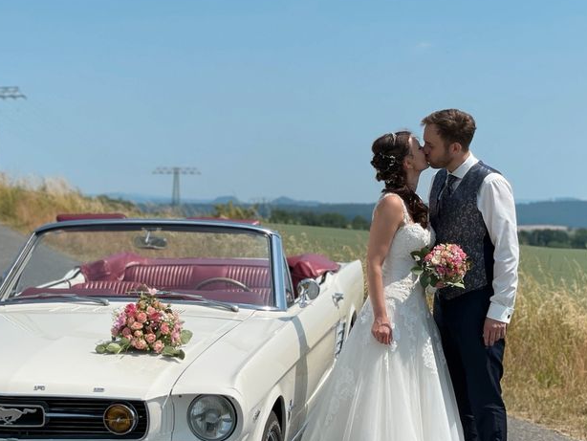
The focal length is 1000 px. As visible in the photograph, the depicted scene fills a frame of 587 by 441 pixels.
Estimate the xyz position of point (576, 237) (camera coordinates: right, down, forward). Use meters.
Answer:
(3.34, 0.21, 12.00)

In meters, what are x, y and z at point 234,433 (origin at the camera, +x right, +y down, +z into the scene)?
(-0.23, 0.84, 3.88)

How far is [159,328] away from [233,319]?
794 millimetres

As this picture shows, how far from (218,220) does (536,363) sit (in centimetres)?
360

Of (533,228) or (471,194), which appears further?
(533,228)

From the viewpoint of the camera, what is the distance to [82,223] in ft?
19.7

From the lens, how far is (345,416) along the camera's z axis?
16.0ft

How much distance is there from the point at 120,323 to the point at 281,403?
87 cm

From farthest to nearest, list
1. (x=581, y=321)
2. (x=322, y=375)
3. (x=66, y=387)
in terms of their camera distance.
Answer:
(x=581, y=321)
(x=322, y=375)
(x=66, y=387)

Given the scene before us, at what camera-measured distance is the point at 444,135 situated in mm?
5065

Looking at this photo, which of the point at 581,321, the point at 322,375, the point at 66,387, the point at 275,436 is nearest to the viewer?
the point at 66,387

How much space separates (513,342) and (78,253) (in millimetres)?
4176

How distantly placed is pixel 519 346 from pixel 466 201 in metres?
3.86

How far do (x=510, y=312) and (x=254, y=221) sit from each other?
193 cm

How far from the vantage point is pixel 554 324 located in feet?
28.3

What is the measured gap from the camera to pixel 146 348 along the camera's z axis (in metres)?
4.28

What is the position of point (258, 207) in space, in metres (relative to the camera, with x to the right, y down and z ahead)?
(-0.57, -0.22, 16.14)

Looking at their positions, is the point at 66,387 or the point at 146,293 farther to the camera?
the point at 146,293

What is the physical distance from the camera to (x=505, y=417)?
5.07m

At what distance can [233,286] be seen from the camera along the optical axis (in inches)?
222

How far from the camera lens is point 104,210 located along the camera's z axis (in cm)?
1882

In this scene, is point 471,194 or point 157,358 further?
point 471,194

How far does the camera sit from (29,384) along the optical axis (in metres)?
3.87
